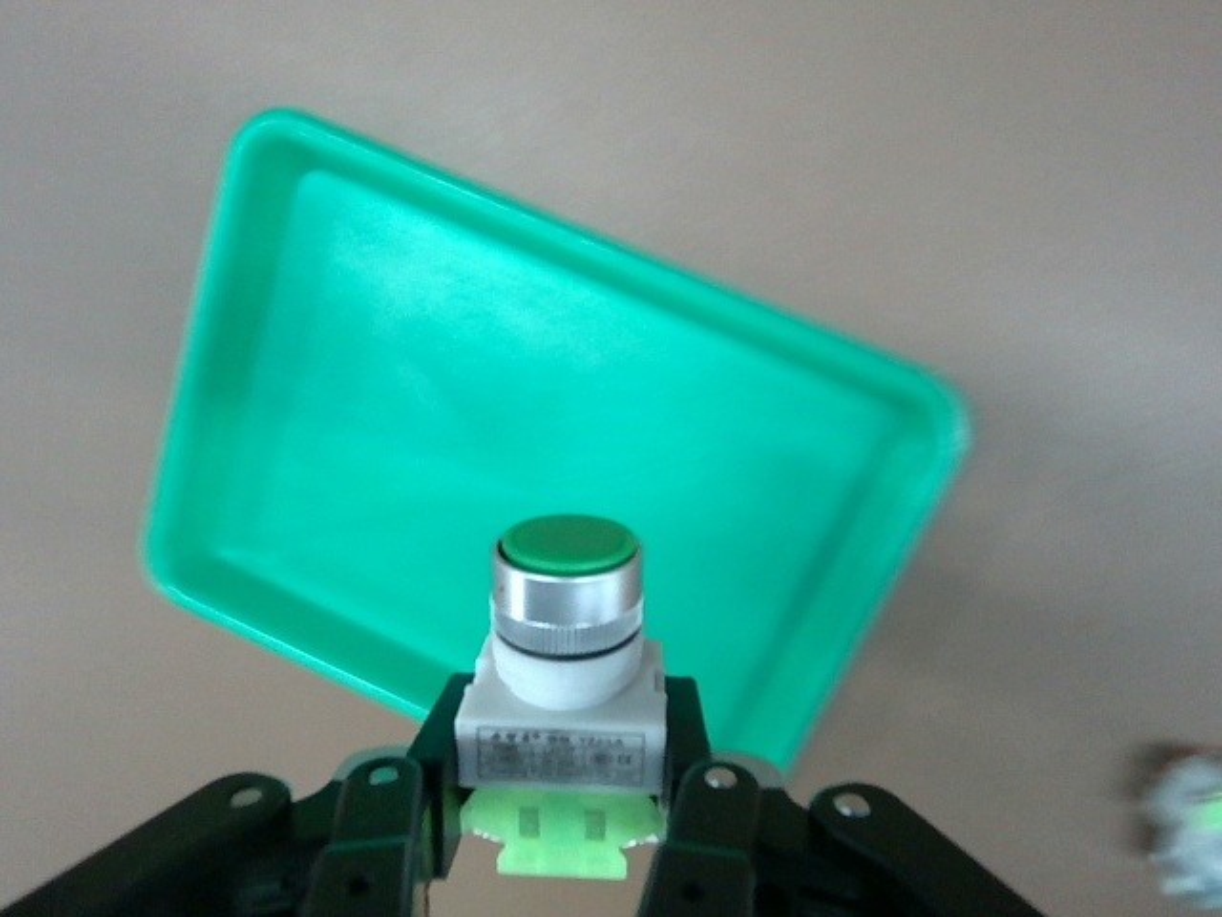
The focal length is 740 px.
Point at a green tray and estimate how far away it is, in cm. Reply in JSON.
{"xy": [426, 367], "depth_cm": 35.2}
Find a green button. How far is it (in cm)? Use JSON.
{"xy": [558, 545], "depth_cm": 13.2}
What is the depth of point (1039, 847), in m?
0.364
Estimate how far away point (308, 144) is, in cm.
31.6
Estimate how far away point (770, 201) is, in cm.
31.0
